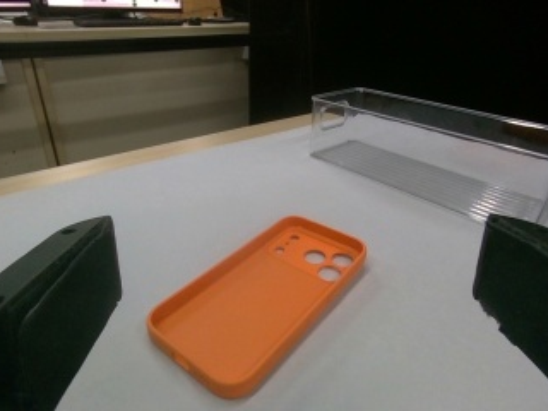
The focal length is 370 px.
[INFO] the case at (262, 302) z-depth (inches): 9
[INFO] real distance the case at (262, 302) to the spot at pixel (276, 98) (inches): 52
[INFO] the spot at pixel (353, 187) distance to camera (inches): 16
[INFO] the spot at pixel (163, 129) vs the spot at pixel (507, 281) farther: spot at pixel (163, 129)
